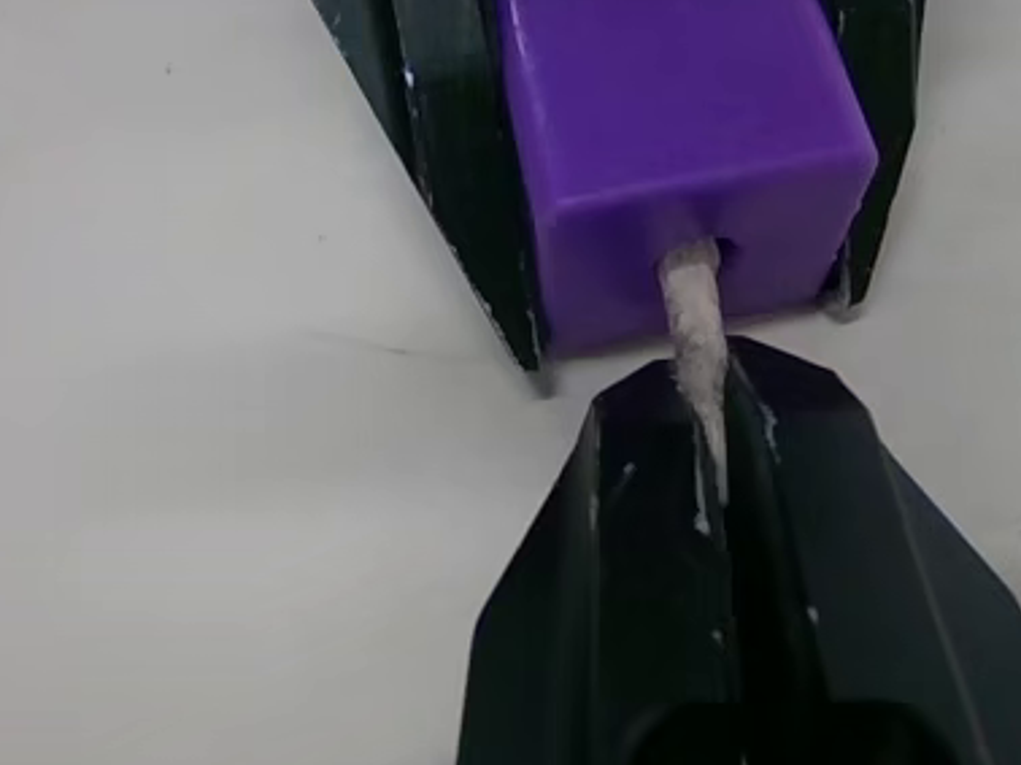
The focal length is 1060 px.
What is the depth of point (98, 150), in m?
0.114
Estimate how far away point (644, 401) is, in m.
0.082
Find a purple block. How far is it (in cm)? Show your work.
Location: (673, 71)
Edge pixels: (518, 148), (848, 88)
Span in the image = sqrt((848 - 518)^2 + (148 - 88)^2) = 335 px
Real span ≈ 3.0 cm
Distance = focal length * real span / span in the image = 1060 * 3.0 / 335 = 9.5 cm
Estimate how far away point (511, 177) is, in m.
0.091
